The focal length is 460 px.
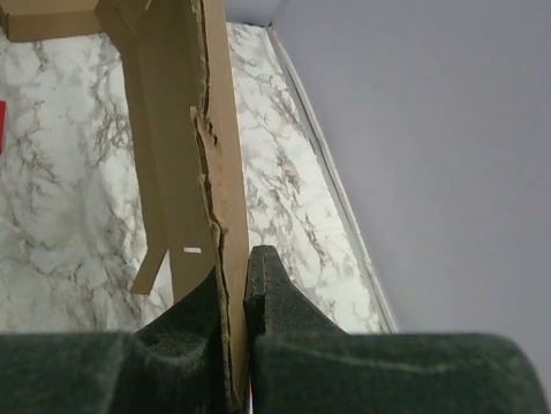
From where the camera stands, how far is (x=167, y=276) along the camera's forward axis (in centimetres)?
65.2

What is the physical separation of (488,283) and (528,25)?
0.349 meters

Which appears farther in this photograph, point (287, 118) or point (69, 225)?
point (287, 118)

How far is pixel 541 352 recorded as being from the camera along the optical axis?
0.590m

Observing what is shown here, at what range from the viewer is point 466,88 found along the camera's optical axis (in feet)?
2.161

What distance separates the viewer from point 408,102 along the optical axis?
0.751 metres

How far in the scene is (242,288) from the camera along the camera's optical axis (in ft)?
0.337

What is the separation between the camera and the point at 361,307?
777 mm

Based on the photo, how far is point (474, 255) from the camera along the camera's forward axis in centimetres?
66.6

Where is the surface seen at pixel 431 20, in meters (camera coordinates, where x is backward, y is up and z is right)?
(-0.701, 0.292, 0.244)

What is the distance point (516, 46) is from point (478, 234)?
0.260 meters

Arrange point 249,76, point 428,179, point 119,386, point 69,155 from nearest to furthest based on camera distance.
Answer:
1. point 119,386
2. point 69,155
3. point 428,179
4. point 249,76

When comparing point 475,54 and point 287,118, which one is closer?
point 475,54

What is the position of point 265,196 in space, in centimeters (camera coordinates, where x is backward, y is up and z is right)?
(-80.1, 1.8, -1.7)

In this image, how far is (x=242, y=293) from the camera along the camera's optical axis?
0.331 feet

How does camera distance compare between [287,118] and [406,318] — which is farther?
[287,118]

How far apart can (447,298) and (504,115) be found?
286 millimetres

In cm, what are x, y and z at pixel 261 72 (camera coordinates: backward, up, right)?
(-95.7, 28.6, -3.1)

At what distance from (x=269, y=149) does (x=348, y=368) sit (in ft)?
2.738

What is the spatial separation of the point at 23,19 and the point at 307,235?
0.581 metres

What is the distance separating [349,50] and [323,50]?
85mm

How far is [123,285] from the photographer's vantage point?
61.9 cm

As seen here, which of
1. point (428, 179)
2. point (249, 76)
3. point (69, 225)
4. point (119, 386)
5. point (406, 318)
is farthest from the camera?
point (249, 76)
